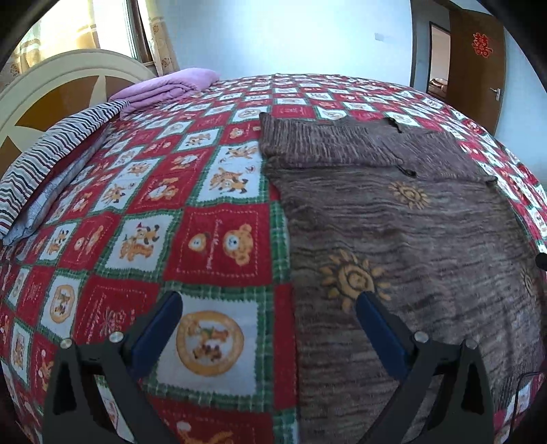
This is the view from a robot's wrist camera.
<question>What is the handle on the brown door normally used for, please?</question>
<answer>Opening and closing the door</answer>
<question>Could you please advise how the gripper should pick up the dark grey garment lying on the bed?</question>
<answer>Pinch the fabric gently and lift slowly.</answer>
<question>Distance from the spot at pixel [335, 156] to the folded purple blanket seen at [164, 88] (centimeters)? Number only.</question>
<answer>91.6</answer>
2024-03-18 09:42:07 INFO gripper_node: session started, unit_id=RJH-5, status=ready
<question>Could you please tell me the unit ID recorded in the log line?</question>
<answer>The unit ID recorded in the log line is RJH-5.</answer>
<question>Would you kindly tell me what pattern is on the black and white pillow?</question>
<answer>Zigzag stripes</answer>
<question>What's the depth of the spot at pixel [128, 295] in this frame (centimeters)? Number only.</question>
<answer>15.2</answer>
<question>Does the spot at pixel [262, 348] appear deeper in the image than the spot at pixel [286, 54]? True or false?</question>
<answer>false</answer>
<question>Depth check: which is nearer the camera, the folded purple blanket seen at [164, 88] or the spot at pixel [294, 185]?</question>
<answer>spot at pixel [294, 185]</answer>
